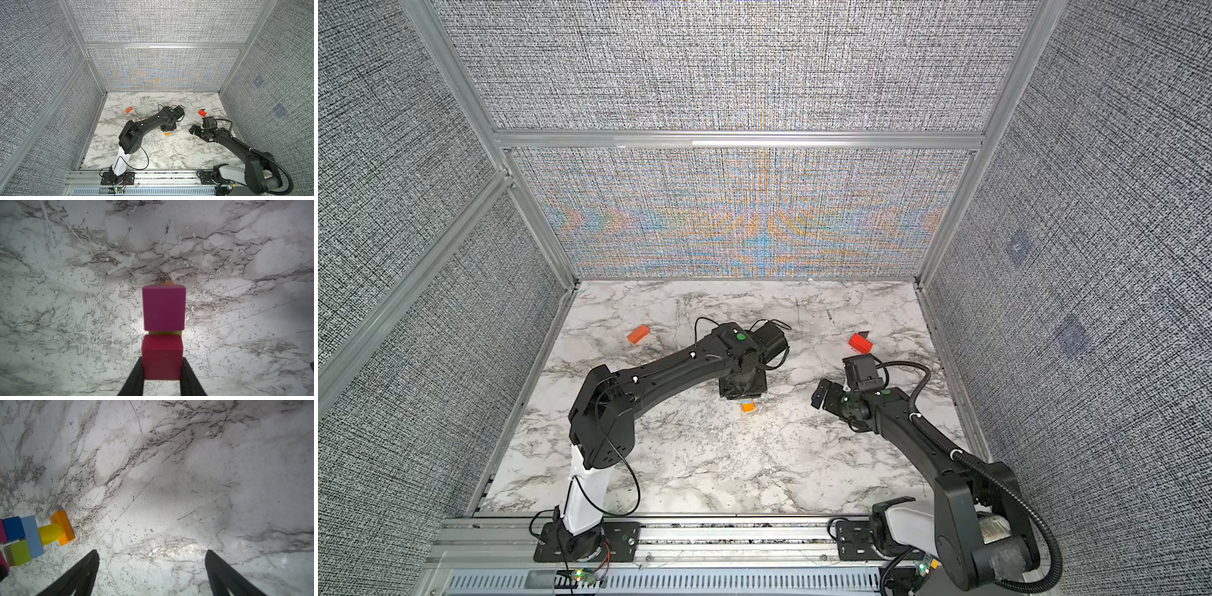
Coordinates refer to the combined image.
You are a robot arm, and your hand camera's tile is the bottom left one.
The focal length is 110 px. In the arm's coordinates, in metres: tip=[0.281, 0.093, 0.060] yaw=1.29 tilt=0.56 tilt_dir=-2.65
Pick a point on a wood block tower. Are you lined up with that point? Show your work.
Wood block tower: at (32, 535)
Spot straight below the gripper: (166, 533)
Offset right in the image: about -0.196 m
Offset up in the image: about -0.014 m
Image right, in the arm's axes = (cos(yaw), sin(yaw)) = (cos(1.29), sin(1.29)) = (0.277, 0.961)
Image up, in the arm's axes = (-sin(yaw), cos(yaw)) = (-0.961, 0.277)
Move = offset right * image right + offset up * image up = -0.196 * (0.277, 0.961) + (-0.014) * (-0.961, 0.277) = (-0.041, -0.192) m
Goal = tip + move = (0.281, 0.093) + (-0.041, -0.192) = (0.240, -0.099) m
Distance to move = sqrt((-0.041)^2 + (-0.192)^2) = 0.196 m
Lined up (within 0.02 m)? 0.196 >= 0.02, so no
